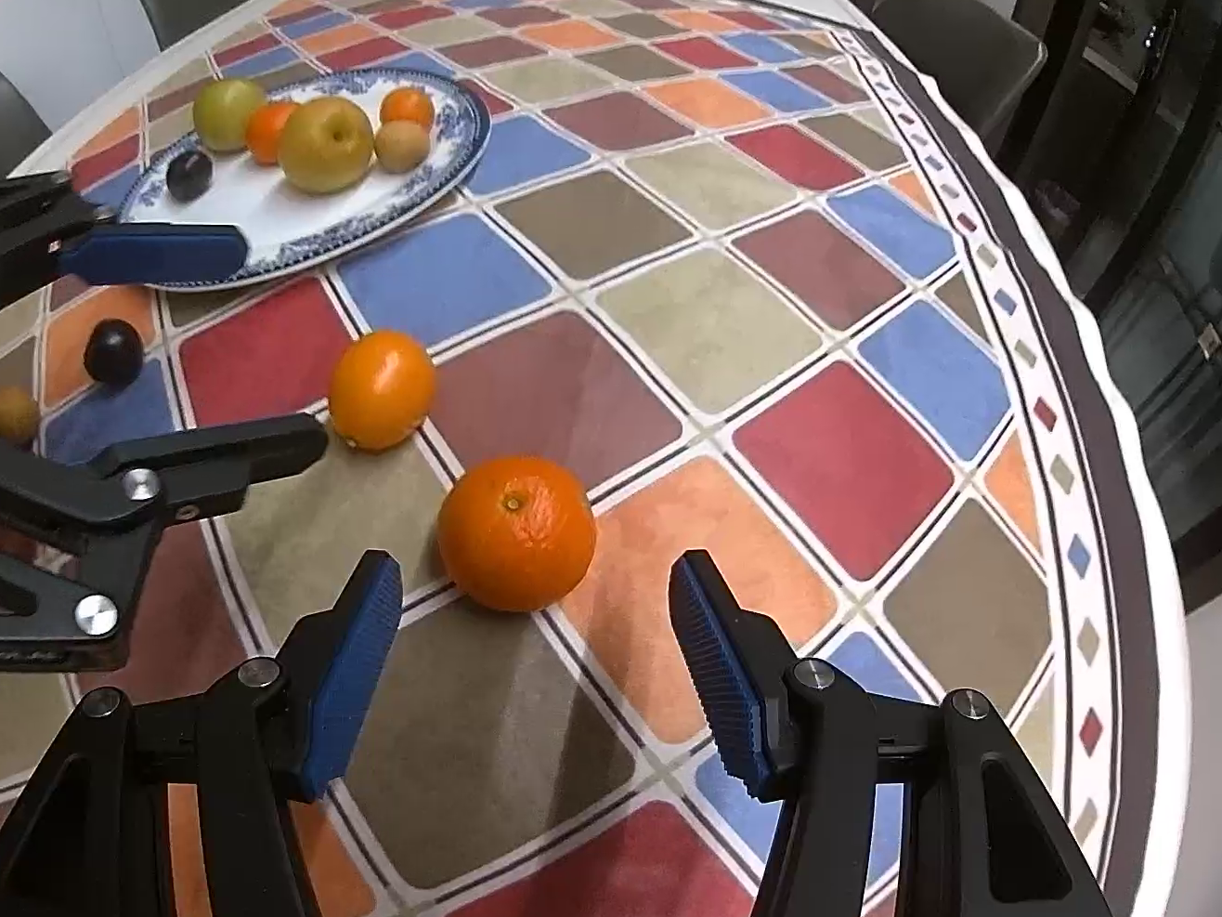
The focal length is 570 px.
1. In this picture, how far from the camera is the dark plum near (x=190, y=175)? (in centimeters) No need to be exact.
Around 25 cm.
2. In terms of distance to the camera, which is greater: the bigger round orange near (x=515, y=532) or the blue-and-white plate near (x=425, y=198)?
The blue-and-white plate.
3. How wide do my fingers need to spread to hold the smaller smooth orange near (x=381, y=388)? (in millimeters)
Around 31 mm.
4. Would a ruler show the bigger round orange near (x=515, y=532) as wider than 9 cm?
No.
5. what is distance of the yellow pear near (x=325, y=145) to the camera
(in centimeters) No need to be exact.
Around 23 cm.
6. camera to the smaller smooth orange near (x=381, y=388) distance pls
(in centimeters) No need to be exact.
Around 16 cm.
